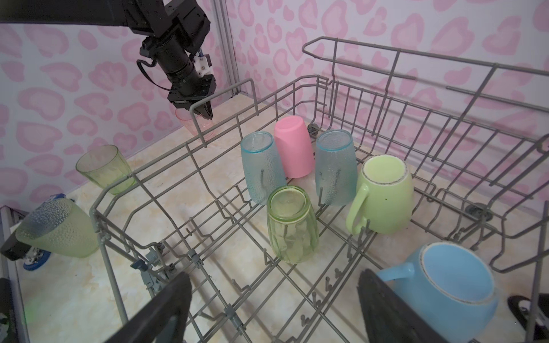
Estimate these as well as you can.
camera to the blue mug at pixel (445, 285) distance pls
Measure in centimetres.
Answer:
~17.9 centimetres
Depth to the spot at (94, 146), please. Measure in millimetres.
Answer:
~555 millimetres
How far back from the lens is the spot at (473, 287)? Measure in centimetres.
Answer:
~17.3 centimetres
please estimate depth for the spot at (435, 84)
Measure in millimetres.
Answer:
~391 millimetres
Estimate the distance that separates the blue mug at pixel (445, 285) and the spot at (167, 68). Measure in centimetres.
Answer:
~49.9 centimetres
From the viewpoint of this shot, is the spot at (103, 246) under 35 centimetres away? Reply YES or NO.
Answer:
YES
